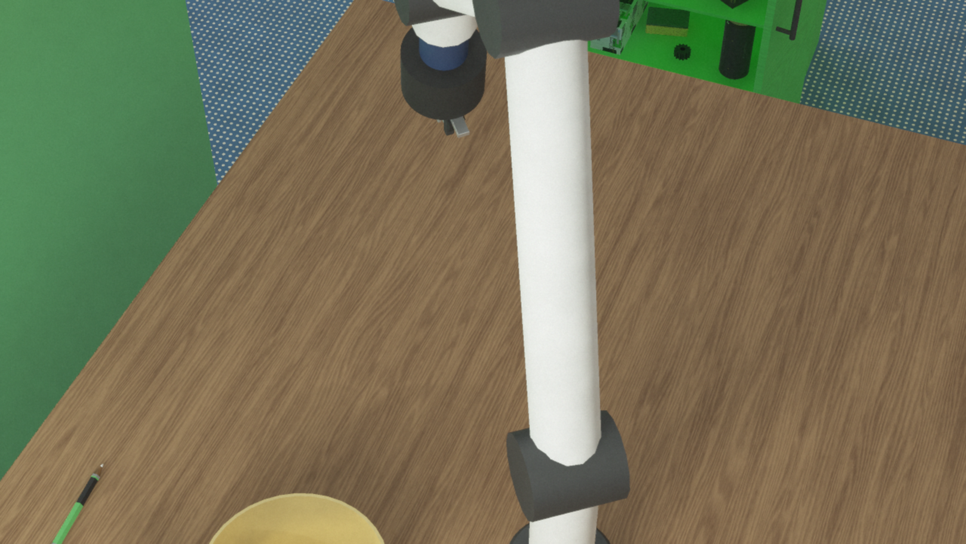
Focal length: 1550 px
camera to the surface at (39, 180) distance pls around 2.03 m
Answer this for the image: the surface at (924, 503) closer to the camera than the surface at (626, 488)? no
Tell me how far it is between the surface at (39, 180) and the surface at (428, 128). around 0.52 m
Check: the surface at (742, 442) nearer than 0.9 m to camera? no
